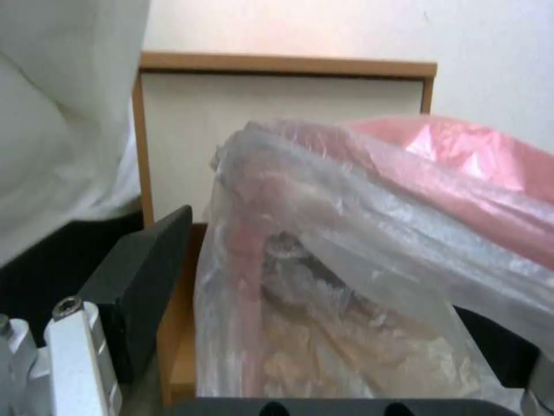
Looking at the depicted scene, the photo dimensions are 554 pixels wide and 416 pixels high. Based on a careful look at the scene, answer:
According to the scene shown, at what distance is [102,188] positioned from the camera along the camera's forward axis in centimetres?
26.4

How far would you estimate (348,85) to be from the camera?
0.362 metres

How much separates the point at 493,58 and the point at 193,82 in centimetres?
75.6

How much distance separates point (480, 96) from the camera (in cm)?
72.4

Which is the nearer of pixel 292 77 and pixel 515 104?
pixel 292 77

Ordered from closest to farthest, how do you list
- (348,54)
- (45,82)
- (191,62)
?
(45,82) < (191,62) < (348,54)

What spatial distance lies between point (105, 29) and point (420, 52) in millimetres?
702

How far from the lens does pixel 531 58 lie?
2.324ft

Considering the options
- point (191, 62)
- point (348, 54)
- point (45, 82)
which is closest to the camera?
point (45, 82)

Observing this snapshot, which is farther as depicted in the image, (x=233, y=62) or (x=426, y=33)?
(x=426, y=33)

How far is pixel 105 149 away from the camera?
25.2 cm

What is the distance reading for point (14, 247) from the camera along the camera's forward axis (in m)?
0.204

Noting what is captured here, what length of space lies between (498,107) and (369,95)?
59.5 centimetres

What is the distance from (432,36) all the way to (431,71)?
0.406 metres

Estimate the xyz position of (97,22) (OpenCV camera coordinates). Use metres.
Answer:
(-0.125, -0.096, 0.196)

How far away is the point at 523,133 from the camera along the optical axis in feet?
2.472

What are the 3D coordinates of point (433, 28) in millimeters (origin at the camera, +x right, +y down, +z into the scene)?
(378, -322, 675)

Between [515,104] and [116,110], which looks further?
[515,104]

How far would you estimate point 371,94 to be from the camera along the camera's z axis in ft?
1.205

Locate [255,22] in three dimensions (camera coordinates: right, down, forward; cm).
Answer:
(-4.9, -31.6, 64.6)

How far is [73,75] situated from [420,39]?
2.375 feet

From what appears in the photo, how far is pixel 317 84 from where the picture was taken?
0.359m

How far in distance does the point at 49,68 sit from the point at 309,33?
570 millimetres
